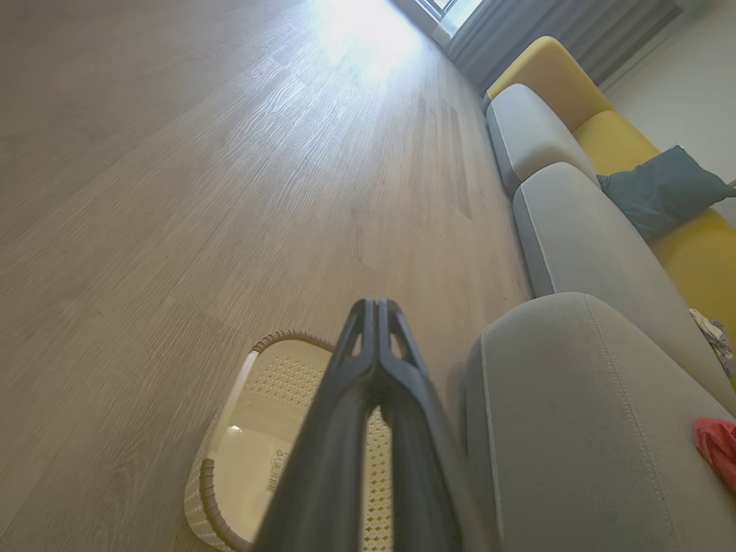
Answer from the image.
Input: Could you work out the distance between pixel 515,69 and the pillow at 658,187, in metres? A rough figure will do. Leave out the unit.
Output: 1.4
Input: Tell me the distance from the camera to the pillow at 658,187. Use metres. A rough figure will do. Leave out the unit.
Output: 1.6
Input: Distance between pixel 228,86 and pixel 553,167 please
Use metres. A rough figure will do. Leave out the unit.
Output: 1.3
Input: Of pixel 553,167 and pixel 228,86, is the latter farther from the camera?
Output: Nope
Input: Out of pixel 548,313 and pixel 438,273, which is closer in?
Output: pixel 548,313
